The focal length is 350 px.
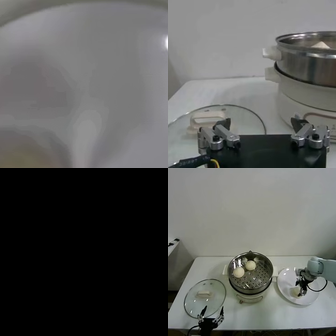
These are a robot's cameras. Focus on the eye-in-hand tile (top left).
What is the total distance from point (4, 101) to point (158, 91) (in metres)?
0.109

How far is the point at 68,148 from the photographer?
0.814 feet

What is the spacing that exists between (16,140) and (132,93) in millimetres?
89

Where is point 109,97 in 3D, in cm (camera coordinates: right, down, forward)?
(1.7, 1.0, 25.8)

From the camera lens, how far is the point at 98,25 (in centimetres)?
24.3

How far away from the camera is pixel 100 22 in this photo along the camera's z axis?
24.2 centimetres

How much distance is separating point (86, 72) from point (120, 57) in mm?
25

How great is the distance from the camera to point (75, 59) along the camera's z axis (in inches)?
9.70

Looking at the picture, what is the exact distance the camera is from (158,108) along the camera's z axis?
0.877 feet

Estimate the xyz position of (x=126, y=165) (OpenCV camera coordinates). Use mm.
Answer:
(30, 59, 259)

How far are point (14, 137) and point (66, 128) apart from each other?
38mm

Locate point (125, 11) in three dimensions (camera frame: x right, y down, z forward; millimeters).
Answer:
(25, -46, 245)

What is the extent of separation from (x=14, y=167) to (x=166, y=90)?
121mm

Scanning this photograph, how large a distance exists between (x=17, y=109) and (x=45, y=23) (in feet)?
0.198

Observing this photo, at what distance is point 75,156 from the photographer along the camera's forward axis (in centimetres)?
24.9

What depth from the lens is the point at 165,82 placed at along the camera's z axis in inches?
10.40

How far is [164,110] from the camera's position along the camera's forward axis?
0.268m

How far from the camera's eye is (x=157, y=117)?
26.7 cm
